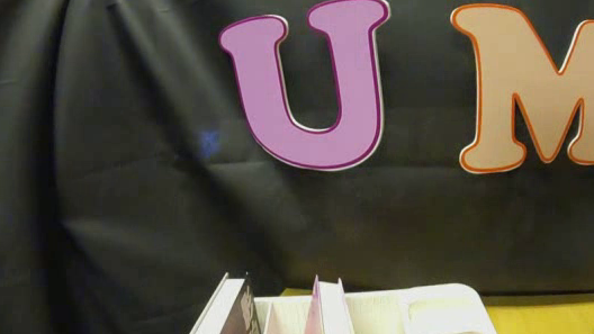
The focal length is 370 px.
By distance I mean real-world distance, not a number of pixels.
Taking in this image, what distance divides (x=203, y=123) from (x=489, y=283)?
0.625m

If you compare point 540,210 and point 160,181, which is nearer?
point 540,210

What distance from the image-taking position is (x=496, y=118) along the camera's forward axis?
46.5 centimetres

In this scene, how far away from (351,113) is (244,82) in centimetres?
18.7

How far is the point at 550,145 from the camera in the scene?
1.451ft

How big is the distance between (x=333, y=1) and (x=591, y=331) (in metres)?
0.776

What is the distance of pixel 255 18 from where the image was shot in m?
0.541

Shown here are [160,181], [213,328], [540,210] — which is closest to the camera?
[213,328]

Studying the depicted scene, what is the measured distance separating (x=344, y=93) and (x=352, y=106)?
0.97 inches

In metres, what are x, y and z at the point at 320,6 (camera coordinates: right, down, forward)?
(0.027, -0.282, 0.502)

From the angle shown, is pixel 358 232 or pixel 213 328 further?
pixel 358 232

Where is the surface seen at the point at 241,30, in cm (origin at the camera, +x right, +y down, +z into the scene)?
(-9.5, -25.9, 55.5)

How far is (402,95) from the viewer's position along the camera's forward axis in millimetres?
507

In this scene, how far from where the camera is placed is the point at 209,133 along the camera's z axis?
634mm

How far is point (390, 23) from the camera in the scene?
47.9 centimetres

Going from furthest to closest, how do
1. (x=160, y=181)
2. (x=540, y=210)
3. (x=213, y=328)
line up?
1. (x=160, y=181)
2. (x=540, y=210)
3. (x=213, y=328)

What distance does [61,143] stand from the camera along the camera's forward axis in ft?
1.978

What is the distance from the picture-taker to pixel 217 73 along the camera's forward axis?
23.36 inches

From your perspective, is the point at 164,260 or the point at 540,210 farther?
the point at 164,260

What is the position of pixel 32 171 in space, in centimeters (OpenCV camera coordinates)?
(-49.9, -2.1, 54.6)

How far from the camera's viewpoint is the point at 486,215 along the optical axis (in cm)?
52.2

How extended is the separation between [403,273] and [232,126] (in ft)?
1.433

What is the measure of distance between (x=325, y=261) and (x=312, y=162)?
0.761ft
